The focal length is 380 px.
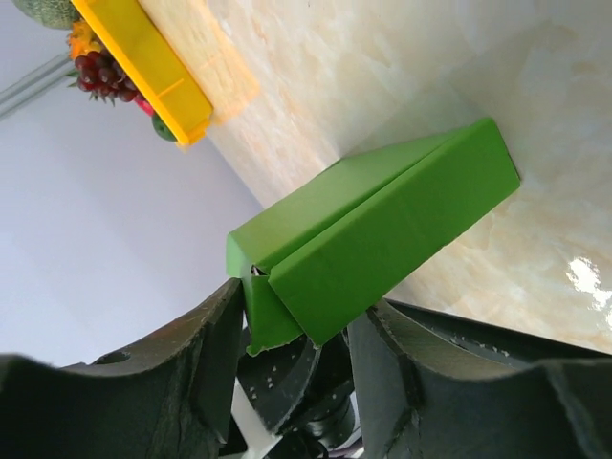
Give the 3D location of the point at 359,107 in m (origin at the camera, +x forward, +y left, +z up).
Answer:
(0.171, -0.024, 0.057)

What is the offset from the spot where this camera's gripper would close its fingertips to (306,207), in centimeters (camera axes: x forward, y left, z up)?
(0.2, -0.4, 3.0)

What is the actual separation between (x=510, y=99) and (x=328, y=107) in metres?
0.112

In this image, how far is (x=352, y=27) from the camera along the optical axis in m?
0.136

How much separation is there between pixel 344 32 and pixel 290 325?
11.0cm

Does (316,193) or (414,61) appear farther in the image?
(316,193)

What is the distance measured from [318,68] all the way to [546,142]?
11.3cm

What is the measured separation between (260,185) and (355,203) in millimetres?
491

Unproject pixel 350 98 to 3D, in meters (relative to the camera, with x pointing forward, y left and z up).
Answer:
(0.172, -0.020, 0.062)

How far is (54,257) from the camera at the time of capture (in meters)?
0.776

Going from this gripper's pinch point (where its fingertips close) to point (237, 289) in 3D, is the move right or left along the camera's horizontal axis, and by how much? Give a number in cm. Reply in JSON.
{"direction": "left", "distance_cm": 2.0}

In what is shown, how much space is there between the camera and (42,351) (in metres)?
0.761

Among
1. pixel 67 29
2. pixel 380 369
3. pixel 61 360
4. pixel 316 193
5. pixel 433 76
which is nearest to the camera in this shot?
pixel 380 369

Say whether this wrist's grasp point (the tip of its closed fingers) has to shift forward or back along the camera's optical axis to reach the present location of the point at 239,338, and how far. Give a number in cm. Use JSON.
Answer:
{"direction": "back", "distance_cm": 1.8}

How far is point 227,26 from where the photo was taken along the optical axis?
0.807ft

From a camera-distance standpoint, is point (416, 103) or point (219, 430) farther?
point (416, 103)

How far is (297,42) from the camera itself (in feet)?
0.588

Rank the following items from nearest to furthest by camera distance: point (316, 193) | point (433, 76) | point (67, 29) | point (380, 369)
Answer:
1. point (380, 369)
2. point (433, 76)
3. point (316, 193)
4. point (67, 29)

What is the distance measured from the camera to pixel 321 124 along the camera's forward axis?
0.728 ft

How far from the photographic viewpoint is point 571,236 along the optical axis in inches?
4.46

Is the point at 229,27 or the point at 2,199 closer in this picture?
the point at 229,27

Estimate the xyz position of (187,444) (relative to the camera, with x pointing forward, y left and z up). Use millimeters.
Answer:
(74, 23, -42)

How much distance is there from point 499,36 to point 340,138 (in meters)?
0.125

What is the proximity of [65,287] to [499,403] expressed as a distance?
905mm

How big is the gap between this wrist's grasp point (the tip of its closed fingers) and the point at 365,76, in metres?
0.087

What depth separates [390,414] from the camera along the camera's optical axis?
0.262 ft

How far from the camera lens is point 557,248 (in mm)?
121
